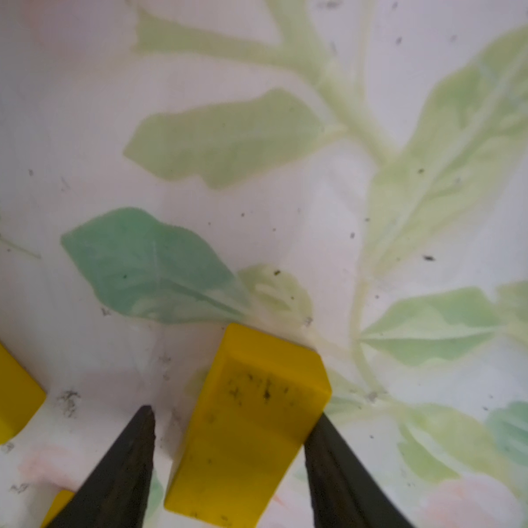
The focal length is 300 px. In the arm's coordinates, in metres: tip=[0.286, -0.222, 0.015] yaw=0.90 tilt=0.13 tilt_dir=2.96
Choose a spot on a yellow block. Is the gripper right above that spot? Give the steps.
Yellow block: pixel (249, 438)
Spot straight below the gripper: (232, 422)
Offset right in the image ≈ 0.005 m
Offset up in the image ≈ 0.007 m (measured in the arm's xy plane; from this camera angle, the point appears below the landing spot)
Image right, in the arm's axes = (cos(yaw), sin(yaw)) = (cos(0.90), sin(0.90)) = (0.622, 0.783)
Image up, in the arm's axes = (-sin(yaw), cos(yaw)) = (-0.783, 0.622)
Move = offset right * image right + offset up * image up = 0.005 * (0.622, 0.783) + 0.007 * (-0.783, 0.622) = (-0.002, 0.008) m
Goal = tip + move = (0.286, -0.222) + (-0.002, 0.008) = (0.284, -0.214) m
Distance to move = sqrt((-0.002)^2 + 0.008^2) = 0.008 m
Lined up (within 0.02 m)? 0.008 < 0.02, so yes
